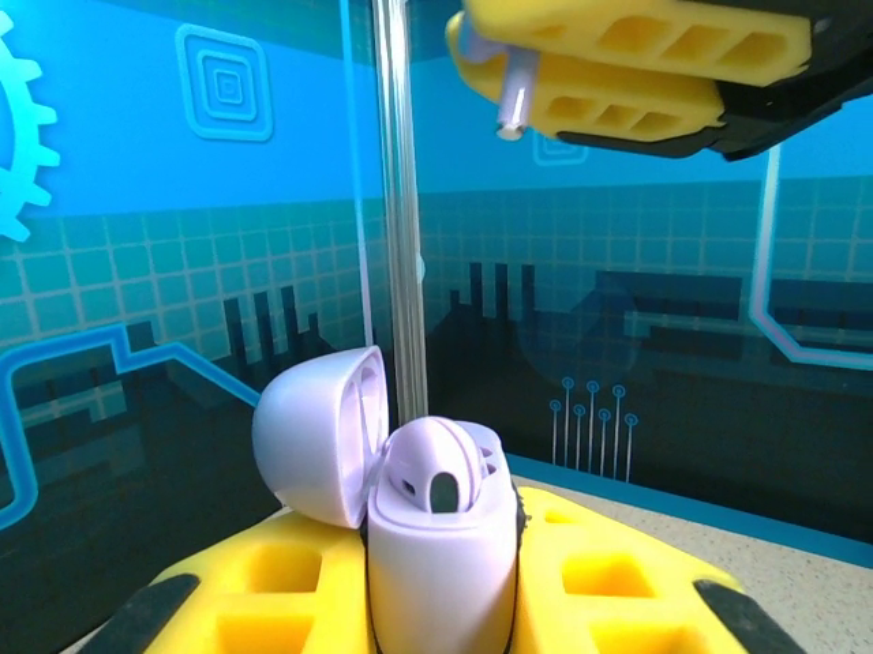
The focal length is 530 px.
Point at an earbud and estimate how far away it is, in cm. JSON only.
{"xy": [434, 463], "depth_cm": 6.9}
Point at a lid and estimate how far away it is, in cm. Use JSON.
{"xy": [319, 428], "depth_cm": 6.6}
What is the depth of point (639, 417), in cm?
72.4
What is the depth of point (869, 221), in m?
0.54
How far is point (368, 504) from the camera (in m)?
0.07
